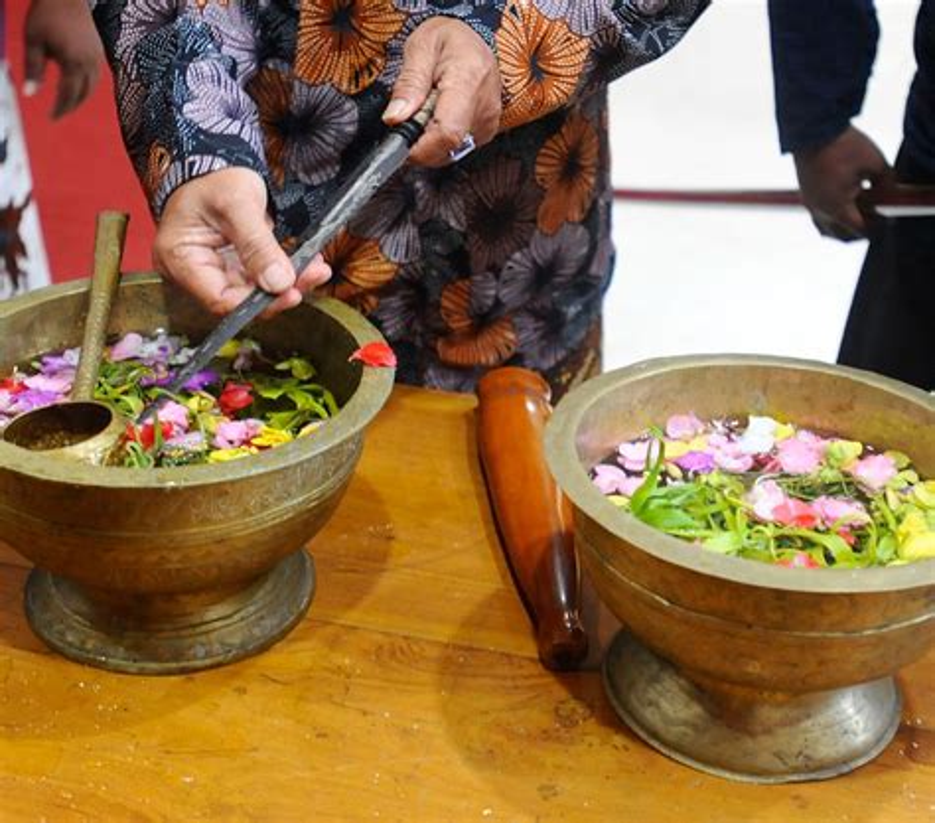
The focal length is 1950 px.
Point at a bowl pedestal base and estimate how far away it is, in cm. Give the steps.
Pixel: (750, 719)
Edges: (608, 695), (884, 743)
Size in the image = √((884 − 608)² + (743 − 695)²) = 280 px
Real size ≈ 17.0 cm
Distance = focal length × real size ÷ size in the image = 1950 × 17.0 ÷ 280 = 118.4 cm
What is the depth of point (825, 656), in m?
1.098
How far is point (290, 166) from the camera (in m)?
1.533
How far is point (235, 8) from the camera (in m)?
1.481
